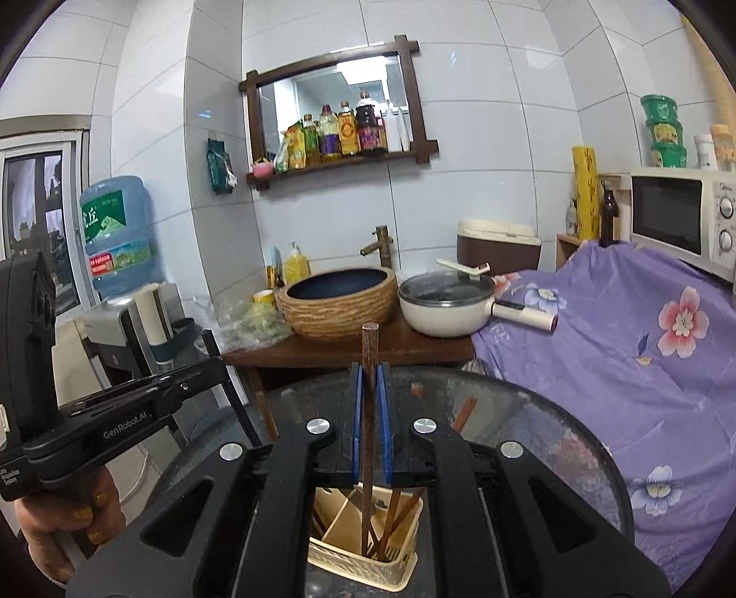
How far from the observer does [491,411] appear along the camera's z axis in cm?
46.4

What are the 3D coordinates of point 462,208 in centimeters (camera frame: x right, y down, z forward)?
(36.3, -34.1, 101.3)

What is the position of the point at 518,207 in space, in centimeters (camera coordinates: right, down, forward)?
(59.8, -35.8, 97.4)

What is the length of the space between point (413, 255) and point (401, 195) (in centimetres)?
24.1

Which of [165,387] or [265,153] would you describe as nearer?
[165,387]

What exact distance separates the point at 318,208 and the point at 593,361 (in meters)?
1.066

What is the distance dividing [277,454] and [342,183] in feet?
3.591

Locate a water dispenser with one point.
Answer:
(118, 290)

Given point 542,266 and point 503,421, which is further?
point 542,266

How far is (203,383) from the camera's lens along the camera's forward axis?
150 mm

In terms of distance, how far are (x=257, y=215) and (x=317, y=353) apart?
0.705 metres

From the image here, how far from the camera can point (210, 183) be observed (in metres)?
0.822

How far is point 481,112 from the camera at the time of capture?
869 millimetres

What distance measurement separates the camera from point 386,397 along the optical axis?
0.097 m

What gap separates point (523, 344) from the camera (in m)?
0.630

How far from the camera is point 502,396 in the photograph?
49.2 cm

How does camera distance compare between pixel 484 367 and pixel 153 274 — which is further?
pixel 153 274

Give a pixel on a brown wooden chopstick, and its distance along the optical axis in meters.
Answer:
(369, 350), 0.121 meters

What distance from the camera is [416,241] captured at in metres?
1.083
